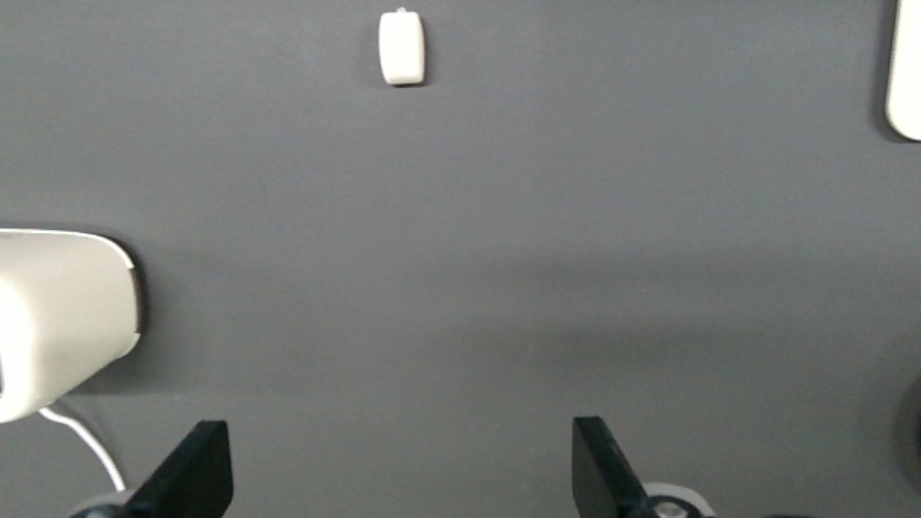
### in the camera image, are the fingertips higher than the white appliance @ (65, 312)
No.

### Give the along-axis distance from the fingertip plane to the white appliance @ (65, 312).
Approximately 31.7 centimeters.

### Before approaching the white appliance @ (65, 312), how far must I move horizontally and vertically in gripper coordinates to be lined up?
Move the gripper 30.2 centimeters left and 3.0 centimeters down.

